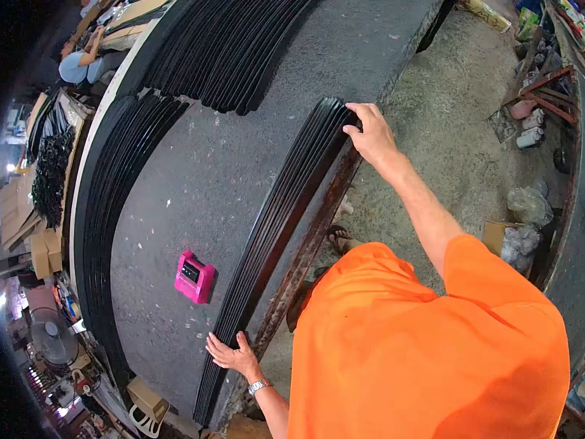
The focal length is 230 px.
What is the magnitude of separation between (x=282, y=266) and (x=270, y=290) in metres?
0.067

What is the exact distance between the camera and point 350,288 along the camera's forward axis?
0.384 meters

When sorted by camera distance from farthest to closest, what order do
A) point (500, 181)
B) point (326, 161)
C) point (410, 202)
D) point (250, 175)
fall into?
point (500, 181), point (250, 175), point (326, 161), point (410, 202)

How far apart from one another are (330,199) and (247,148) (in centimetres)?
22.2

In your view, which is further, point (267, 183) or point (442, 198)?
point (442, 198)

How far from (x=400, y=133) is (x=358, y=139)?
98.6 cm

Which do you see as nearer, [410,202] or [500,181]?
[410,202]

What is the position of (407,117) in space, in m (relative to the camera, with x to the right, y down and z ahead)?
(0.661, -0.625, 1.128)

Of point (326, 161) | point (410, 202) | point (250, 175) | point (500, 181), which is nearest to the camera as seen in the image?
point (410, 202)

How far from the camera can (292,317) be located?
63.5 cm

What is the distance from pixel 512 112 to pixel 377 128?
1.641 metres

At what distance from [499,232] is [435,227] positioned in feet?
3.615

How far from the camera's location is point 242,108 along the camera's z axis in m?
0.490

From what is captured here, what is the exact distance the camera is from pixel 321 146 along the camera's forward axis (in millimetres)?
436

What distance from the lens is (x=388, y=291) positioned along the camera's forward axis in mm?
334

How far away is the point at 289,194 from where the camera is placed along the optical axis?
17.92 inches

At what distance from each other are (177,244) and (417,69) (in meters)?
1.611

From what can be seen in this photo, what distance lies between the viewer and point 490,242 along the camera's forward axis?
0.956 meters

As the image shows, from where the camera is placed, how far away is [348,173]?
0.465m

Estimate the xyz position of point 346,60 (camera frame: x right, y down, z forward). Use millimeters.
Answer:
(109, -378, 426)

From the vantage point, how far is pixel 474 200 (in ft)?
3.544

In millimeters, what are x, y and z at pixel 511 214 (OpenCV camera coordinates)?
(1439, -49, 971)
